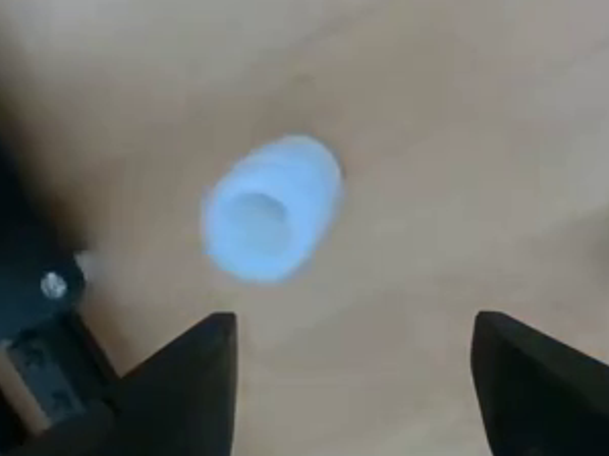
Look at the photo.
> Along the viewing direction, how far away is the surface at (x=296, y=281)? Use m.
0.247 m
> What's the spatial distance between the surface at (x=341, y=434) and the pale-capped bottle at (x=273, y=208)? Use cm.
12.1 cm
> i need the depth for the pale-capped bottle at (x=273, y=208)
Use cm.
18.0 cm
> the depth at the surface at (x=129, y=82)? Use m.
0.238 m
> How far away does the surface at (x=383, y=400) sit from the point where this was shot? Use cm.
25.4 cm
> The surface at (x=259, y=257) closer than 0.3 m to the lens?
Yes
